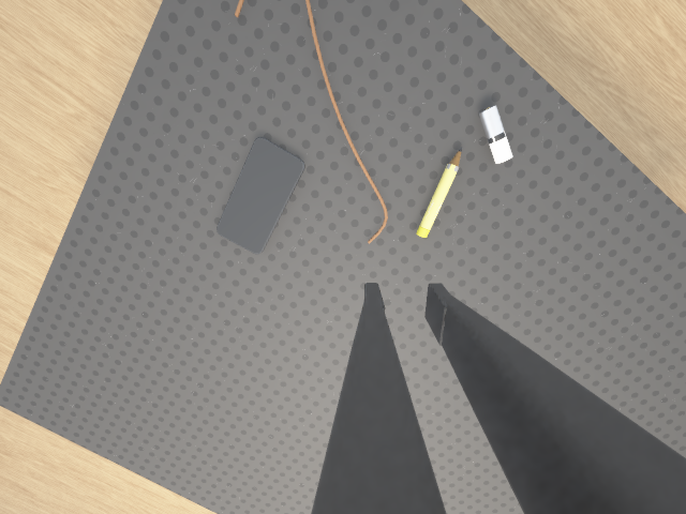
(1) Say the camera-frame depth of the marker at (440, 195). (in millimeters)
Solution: 382 mm
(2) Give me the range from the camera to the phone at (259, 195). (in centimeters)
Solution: 40 cm
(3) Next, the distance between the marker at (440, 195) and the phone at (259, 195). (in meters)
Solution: 0.26 m
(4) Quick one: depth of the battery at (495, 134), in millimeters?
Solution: 354 mm
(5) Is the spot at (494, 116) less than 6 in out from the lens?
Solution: nope
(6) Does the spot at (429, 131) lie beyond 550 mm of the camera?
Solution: nope
